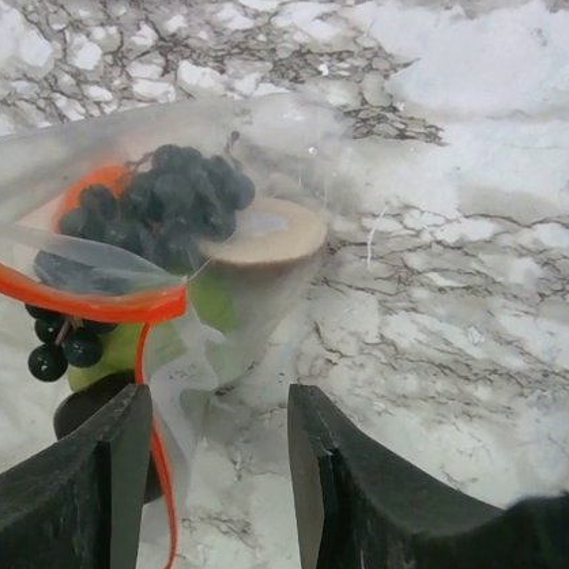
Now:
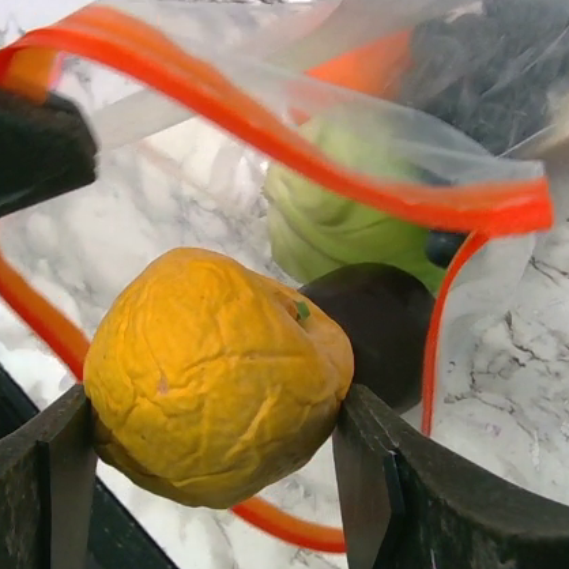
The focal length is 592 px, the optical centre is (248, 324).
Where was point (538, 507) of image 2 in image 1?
on the gripper
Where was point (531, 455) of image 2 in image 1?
hidden
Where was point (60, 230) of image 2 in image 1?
out of view
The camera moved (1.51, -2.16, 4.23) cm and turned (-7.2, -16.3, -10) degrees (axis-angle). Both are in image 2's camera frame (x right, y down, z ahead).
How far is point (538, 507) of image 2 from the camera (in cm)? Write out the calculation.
Same point in image 1: it moves with the camera, so can't triangulate
Depth by eye: about 7.2 cm
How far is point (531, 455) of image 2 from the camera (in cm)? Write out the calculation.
Same point in image 1: hidden, so can't triangulate
Depth by eye: about 28.1 cm
